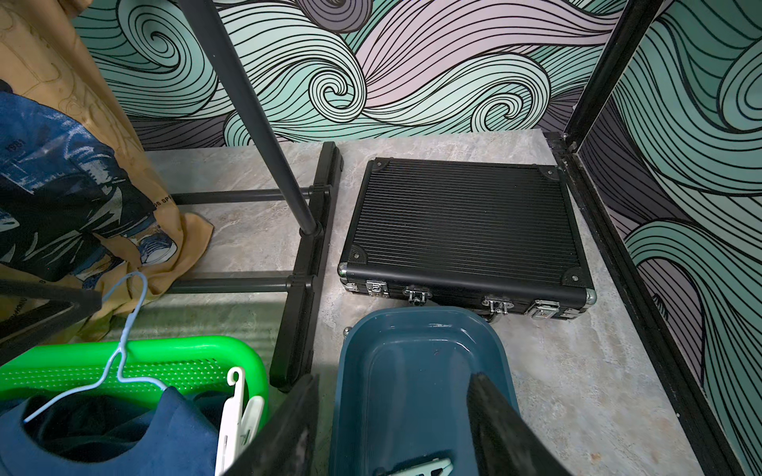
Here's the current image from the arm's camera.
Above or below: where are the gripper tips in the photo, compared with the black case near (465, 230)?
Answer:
The gripper tips appear below the black case near (465, 230) in the photo.
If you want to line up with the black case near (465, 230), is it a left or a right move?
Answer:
With respect to the fingers, the black case near (465, 230) is located on the right.
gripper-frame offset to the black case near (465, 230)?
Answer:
The TCP reaches the black case near (465, 230) after a tool-frame translation of 9.8 cm to the right, 6.2 cm down and 25.1 cm forward.
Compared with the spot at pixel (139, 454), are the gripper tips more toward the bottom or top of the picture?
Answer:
The gripper tips are nearer the top of the picture than the spot at pixel (139, 454).
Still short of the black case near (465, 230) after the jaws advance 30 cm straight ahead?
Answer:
No
